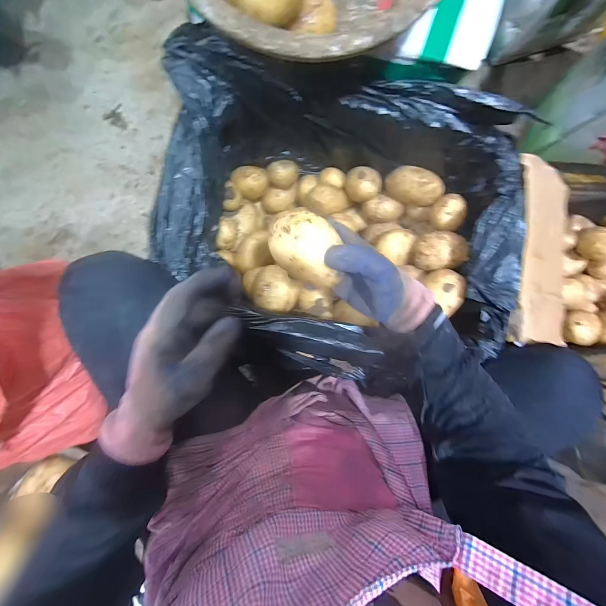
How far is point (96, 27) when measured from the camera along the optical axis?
72.4 cm

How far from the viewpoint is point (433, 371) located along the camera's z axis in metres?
0.297

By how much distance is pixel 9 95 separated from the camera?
0.684 m

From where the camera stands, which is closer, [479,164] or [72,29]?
[479,164]

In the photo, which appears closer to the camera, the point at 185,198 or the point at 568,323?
the point at 185,198

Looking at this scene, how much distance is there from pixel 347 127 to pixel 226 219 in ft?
0.830

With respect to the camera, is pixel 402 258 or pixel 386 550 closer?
pixel 386 550

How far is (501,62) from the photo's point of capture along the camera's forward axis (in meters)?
0.833

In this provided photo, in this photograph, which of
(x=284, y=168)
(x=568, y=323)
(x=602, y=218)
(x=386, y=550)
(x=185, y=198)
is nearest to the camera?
(x=386, y=550)

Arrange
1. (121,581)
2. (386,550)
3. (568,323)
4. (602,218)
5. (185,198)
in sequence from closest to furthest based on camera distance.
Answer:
(386,550)
(121,581)
(185,198)
(568,323)
(602,218)

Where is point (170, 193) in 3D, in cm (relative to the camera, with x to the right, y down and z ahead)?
(-17.3, -14.2, 36.3)

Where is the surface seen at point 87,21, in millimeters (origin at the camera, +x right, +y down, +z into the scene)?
(-557, -727, 720)

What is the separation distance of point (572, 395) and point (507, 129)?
0.894 meters

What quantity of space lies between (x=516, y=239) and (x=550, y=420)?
0.796 feet

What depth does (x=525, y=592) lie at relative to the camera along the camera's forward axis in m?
0.184

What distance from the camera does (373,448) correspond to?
0.390 meters

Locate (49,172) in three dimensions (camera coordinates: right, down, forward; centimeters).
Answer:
(-61.3, -31.5, 67.2)

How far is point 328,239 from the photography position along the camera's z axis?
0.289m

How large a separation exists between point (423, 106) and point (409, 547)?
1.687 feet

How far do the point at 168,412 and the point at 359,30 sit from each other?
409mm

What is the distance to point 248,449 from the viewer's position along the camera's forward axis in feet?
1.153

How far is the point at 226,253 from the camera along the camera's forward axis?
0.532 meters

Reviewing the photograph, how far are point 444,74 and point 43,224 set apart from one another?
0.895 meters
